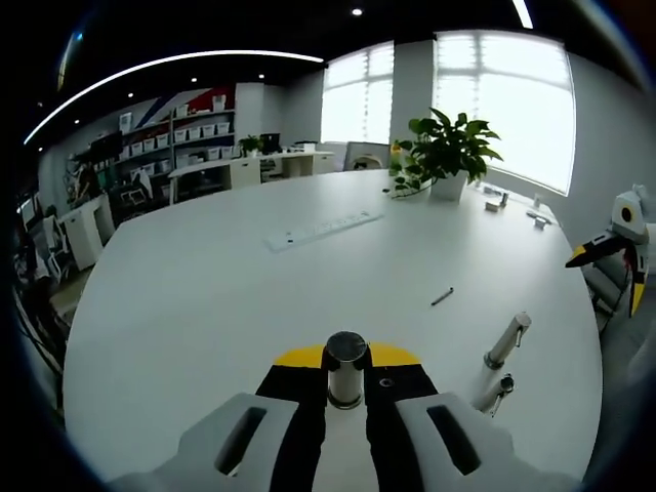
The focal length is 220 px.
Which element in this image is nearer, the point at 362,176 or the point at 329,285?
the point at 329,285

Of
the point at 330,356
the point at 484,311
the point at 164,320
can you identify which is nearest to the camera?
the point at 330,356

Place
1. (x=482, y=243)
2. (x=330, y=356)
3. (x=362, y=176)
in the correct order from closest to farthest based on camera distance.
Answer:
(x=330, y=356), (x=482, y=243), (x=362, y=176)

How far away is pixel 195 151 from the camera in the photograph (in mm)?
3465

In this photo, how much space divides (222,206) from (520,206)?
1.396 m

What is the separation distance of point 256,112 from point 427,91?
3.974 meters

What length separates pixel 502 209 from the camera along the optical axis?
75.7 cm

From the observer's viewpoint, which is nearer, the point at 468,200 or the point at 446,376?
the point at 446,376

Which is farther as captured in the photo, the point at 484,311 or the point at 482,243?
the point at 482,243

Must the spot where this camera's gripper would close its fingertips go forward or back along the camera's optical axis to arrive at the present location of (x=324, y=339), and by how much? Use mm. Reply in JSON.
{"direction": "forward", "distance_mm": 94}

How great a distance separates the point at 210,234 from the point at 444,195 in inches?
30.79

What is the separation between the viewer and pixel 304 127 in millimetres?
4166

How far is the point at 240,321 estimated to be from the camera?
221mm

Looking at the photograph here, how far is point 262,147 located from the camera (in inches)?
117.76

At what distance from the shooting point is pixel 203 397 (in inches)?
5.16

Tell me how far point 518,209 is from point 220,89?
18.693ft

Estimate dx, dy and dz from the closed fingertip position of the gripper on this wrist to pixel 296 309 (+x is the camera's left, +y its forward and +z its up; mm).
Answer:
(58, 132, -11)

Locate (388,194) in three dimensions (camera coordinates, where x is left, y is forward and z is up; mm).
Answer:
(-166, 747, 202)

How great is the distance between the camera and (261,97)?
4.026 meters

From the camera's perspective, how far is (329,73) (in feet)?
10.399

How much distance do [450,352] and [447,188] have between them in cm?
69.6

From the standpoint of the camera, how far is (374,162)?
180.3 cm

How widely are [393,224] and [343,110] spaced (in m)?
3.670

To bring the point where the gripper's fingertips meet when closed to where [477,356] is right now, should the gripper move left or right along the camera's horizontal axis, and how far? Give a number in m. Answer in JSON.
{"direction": "right", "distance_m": 0.142}

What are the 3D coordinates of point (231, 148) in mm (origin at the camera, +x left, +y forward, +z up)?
(2442, 3927, 2251)

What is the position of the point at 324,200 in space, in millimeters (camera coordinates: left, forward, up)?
(55, 646, 153)

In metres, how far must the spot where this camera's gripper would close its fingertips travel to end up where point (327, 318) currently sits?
0.125
